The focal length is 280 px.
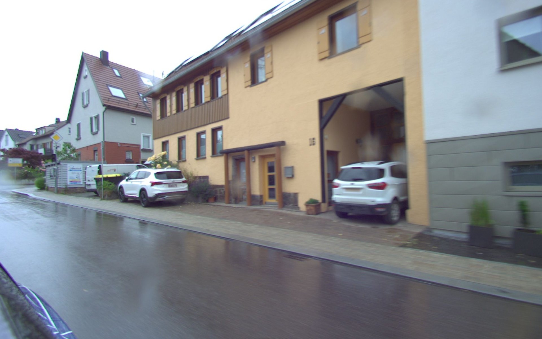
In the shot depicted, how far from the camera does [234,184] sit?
41.7 ft

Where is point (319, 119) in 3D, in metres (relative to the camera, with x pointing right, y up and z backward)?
(1.81, 1.61, -9.63)

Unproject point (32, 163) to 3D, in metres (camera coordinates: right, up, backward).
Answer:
(-42.35, 0.91, -50.94)

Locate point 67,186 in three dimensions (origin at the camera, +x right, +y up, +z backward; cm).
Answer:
(-1499, -131, -2116)

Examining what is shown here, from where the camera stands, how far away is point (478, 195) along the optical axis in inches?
234

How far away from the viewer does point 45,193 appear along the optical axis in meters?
22.0

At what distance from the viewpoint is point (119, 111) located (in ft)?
80.7

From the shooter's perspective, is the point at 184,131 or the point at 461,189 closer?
the point at 461,189

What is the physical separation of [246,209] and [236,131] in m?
3.66

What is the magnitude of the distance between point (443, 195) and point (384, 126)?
6001mm

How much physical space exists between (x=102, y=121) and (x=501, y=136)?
25956 mm

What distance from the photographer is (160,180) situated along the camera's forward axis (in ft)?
39.5

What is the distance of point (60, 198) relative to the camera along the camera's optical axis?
18.1 meters

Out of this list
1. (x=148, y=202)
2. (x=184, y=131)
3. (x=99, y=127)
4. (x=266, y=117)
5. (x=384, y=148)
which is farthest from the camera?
(x=99, y=127)

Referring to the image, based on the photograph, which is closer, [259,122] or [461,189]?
[461,189]

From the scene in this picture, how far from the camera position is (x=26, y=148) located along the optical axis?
165 feet

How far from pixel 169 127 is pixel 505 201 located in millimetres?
15657

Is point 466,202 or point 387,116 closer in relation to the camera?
point 466,202

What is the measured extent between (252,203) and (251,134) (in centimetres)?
282

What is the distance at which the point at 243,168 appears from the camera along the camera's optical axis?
41.4ft

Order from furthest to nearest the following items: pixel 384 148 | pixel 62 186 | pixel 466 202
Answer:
pixel 62 186, pixel 384 148, pixel 466 202

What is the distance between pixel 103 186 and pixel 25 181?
29.6m

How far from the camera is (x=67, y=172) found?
21.2 meters
